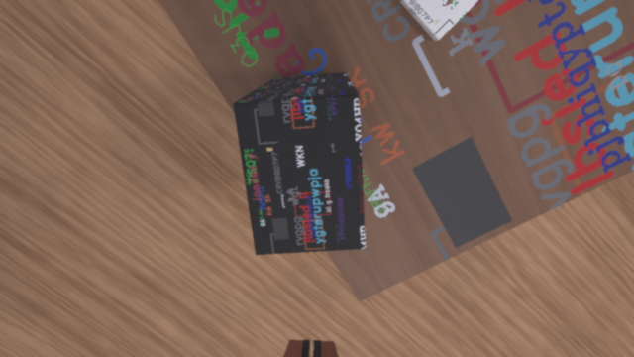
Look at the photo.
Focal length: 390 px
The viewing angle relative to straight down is 19°.
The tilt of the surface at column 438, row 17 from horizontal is 0°.
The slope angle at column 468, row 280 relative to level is 0°.
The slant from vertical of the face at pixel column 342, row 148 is 90°.
